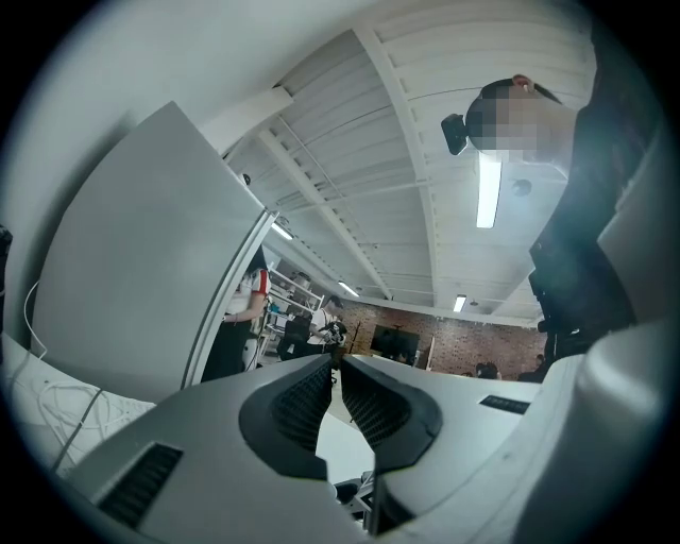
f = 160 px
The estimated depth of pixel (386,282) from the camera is 4.60 m.
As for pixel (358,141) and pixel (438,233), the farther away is pixel (438,233).
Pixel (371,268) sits 3.94 m from the camera.
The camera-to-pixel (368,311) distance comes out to 5.56 m.
